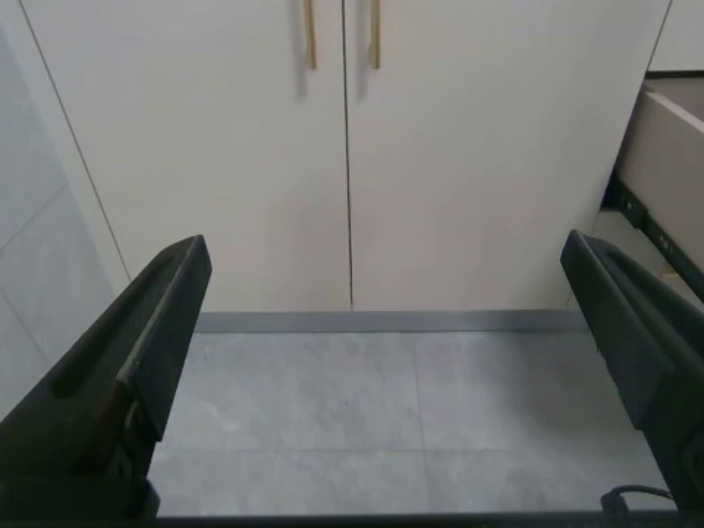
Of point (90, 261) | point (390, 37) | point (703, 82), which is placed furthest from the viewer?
point (90, 261)

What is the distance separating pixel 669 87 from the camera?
63.4 cm

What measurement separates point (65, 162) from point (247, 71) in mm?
293

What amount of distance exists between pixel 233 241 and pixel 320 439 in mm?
351

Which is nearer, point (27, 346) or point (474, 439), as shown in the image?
point (27, 346)

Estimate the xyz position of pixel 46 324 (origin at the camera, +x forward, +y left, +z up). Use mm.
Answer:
(645, 412, -82)

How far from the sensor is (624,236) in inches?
28.30

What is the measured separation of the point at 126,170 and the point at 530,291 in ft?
2.148

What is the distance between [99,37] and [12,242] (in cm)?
26.7

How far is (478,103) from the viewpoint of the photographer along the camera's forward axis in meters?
0.614

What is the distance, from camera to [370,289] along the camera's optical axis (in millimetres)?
818

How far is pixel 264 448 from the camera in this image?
77.5 cm

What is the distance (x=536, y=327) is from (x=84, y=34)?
2.840ft

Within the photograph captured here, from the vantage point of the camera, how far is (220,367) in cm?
90.2

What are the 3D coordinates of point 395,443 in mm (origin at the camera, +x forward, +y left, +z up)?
(779, -70, -292)

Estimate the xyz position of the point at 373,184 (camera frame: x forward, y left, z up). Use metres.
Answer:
(0.688, -0.030, 0.114)

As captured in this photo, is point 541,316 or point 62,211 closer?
point 62,211

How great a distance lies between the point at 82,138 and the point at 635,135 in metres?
0.737

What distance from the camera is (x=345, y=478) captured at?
0.736 m

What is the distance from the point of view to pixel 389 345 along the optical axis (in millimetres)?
928

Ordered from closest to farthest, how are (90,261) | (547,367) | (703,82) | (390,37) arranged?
1. (390,37)
2. (703,82)
3. (90,261)
4. (547,367)

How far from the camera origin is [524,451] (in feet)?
2.512

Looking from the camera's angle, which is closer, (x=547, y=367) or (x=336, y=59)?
(x=336, y=59)
